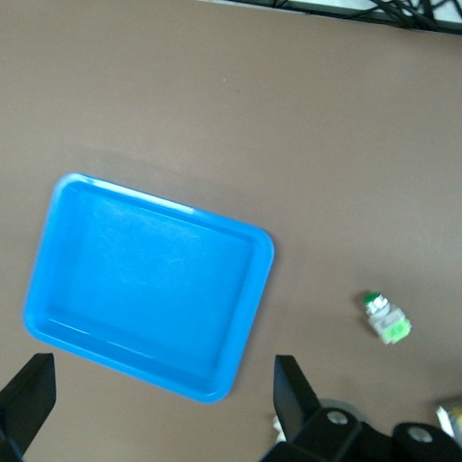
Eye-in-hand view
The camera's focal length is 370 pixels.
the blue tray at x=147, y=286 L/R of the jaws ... Left
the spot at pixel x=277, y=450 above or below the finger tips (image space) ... Below
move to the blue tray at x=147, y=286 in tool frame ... 5.1 cm left; 5.0 cm down; 39.7 cm forward
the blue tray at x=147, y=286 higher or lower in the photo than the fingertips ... Higher
